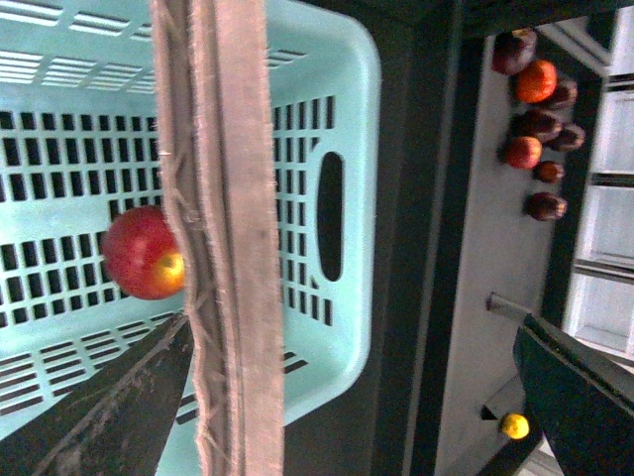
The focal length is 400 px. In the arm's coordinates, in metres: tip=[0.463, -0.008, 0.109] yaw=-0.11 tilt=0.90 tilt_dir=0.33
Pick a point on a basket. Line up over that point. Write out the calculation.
Basket: pixel (80, 154)
Where the gripper would land: (15, 209)
Gap right in the image ~ 0.048 m
Gap up in the image ~ 0.043 m
Image right, in the arm's axes = (cos(yaw), sin(yaw)) = (cos(-0.11), sin(-0.11)) = (0.994, -0.110)
Image up, in the arm's axes = (-sin(yaw), cos(yaw)) = (0.110, 0.994)
Move = gap right * image right + gap up * image up = 0.048 * (0.994, -0.110) + 0.043 * (0.110, 0.994) = (0.052, 0.037) m
Target = tip + move = (0.463, -0.008) + (0.052, 0.037) = (0.515, 0.029) m
Length of the move = sqrt(0.052**2 + 0.037**2) = 0.064 m
Lined up before the move (within 0.02 m)? 0.064 >= 0.02, so no
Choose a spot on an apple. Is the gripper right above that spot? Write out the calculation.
Apple: pixel (144, 260)
Where the gripper would land: (15, 209)
Gap right in the image ~ 0.060 m
Gap up in the image ~ -0.037 m
Image right, in the arm's axes = (cos(yaw), sin(yaw)) = (cos(-0.11), sin(-0.11)) = (0.994, -0.110)
Image up, in the arm's axes = (-sin(yaw), cos(yaw)) = (0.110, 0.994)
Move = gap right * image right + gap up * image up = 0.060 * (0.994, -0.110) + (-0.037) * (0.110, 0.994) = (0.056, -0.043) m
Target = tip + move = (0.463, -0.008) + (0.056, -0.043) = (0.519, -0.051) m
Length of the move = sqrt(0.056**2 + (-0.043)**2) = 0.071 m
Lined up (within 0.02 m)? 0.071 >= 0.02, so no
